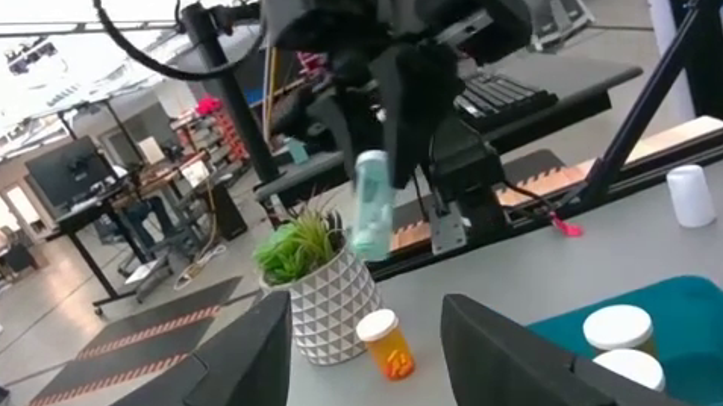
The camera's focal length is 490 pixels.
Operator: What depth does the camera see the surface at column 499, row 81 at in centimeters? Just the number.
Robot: 120.4
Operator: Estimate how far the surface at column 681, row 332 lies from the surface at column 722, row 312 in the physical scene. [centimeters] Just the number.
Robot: 4.0
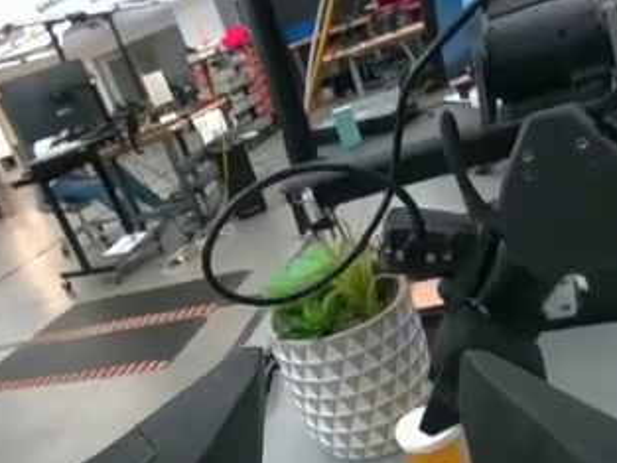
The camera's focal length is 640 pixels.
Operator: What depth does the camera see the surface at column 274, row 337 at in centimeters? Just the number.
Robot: 53.0
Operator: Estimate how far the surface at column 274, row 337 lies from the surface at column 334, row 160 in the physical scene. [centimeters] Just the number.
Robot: 48.3
